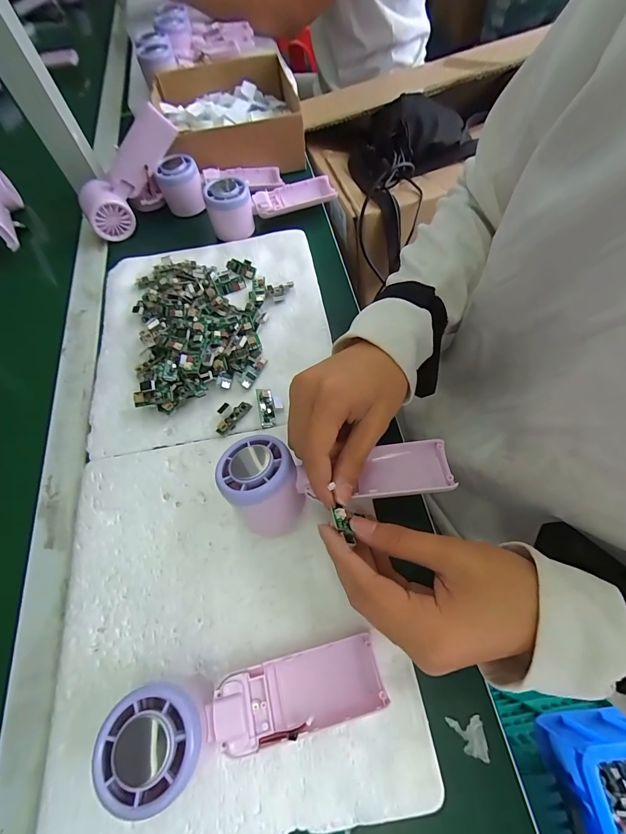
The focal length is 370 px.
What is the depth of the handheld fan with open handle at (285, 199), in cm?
47.3
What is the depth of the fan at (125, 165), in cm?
47.1
